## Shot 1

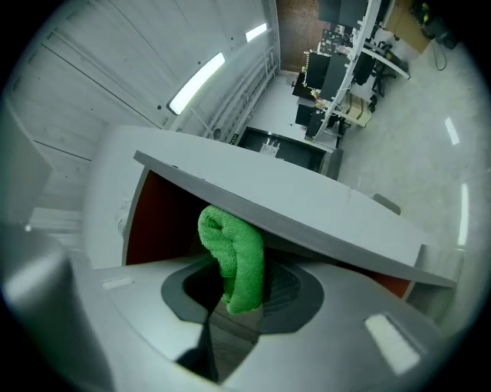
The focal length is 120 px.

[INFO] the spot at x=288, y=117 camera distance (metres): 2.99
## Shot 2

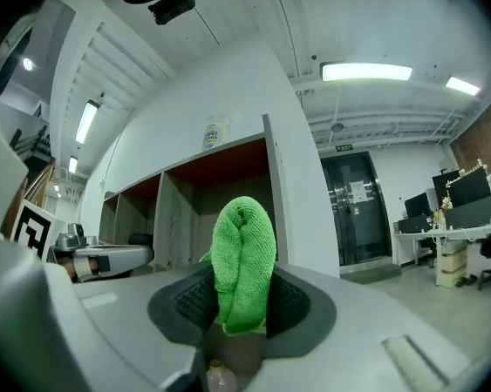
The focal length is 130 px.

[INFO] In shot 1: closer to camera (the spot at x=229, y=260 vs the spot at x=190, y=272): spot at x=190, y=272
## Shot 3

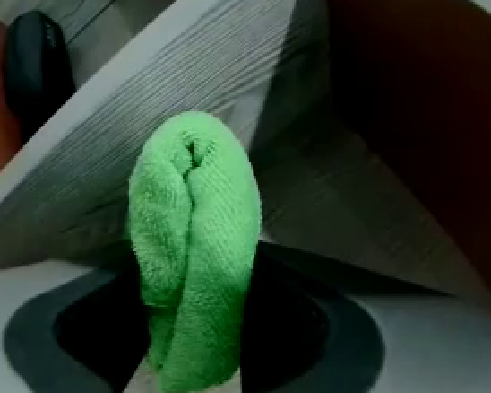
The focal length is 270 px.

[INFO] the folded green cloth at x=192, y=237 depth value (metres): 0.08
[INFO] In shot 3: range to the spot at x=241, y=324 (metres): 0.09
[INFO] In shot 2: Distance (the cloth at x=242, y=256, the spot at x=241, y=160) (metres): 0.20
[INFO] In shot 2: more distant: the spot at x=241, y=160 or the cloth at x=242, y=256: spot at x=241, y=160
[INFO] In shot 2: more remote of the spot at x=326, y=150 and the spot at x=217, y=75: spot at x=326, y=150
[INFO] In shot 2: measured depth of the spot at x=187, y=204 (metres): 0.33
